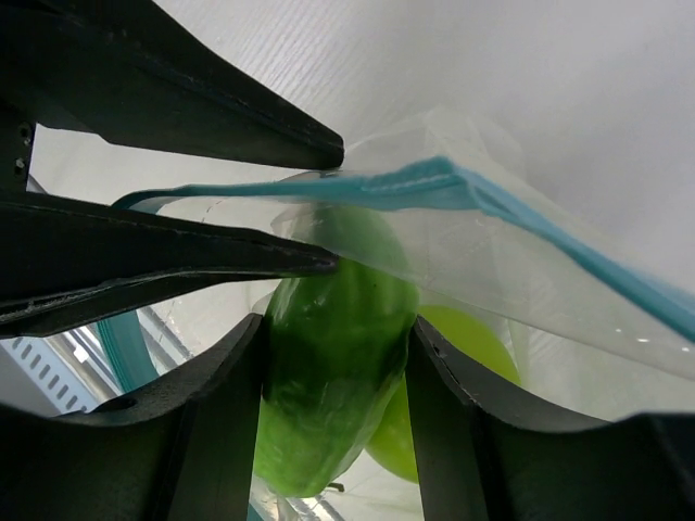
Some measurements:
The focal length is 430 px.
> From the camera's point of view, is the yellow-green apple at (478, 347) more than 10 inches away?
No.
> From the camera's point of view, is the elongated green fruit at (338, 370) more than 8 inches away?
No.
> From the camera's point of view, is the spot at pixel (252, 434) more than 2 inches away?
Yes.
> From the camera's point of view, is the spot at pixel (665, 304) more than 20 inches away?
No.
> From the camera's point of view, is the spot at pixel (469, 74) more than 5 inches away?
Yes.
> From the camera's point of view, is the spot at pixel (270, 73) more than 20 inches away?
No.
